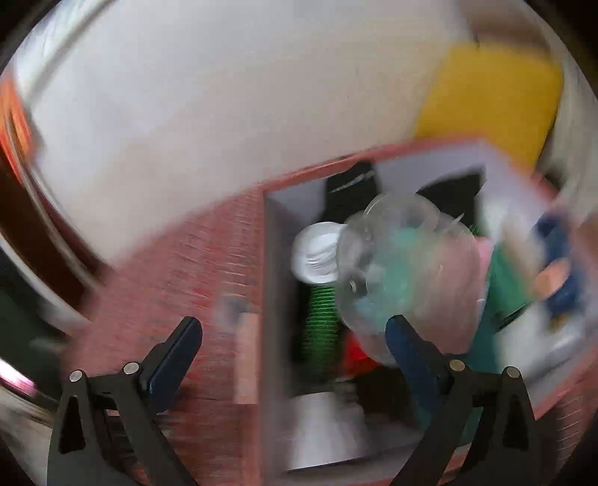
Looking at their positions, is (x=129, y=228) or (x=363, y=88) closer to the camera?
(x=363, y=88)

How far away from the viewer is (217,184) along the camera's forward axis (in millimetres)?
406

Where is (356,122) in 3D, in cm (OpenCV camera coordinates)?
(10.8, -23.1, 35.0)

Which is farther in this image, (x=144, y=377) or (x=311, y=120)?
(x=311, y=120)

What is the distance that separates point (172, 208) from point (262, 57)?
1.109 feet

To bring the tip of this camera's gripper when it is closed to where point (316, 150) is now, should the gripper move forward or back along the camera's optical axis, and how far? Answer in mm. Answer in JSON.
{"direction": "forward", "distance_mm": 254}

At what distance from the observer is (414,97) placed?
1.016ft

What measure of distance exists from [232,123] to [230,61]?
0.110 meters

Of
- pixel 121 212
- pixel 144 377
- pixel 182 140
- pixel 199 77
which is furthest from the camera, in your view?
pixel 121 212

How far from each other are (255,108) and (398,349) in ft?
1.217

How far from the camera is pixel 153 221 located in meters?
0.439

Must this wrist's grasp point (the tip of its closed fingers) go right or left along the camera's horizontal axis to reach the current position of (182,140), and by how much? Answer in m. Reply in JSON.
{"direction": "left", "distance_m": 0.196}

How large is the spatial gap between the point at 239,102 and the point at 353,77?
0.189m

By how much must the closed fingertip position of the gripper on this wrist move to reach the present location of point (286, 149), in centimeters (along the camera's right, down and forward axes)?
(-1.8, -21.9, 24.6)

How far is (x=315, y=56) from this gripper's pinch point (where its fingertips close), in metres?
0.362

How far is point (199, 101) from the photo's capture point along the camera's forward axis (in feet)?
0.939

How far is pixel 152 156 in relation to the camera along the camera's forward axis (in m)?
0.334

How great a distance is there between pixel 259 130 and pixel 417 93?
299 mm

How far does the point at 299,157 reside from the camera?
1.282 feet

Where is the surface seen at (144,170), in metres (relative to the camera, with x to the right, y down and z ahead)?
(-0.288, -0.158, 0.351)

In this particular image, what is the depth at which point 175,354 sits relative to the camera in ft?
0.276

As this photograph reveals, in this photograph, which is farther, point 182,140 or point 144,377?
point 182,140

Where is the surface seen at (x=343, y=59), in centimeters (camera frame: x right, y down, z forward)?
(7.5, -30.5, 26.1)

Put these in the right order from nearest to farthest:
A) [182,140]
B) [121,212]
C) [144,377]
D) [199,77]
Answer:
1. [144,377]
2. [199,77]
3. [182,140]
4. [121,212]

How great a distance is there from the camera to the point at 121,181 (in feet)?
1.149

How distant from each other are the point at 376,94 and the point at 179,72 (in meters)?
0.328

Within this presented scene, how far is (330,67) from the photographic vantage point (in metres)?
0.271
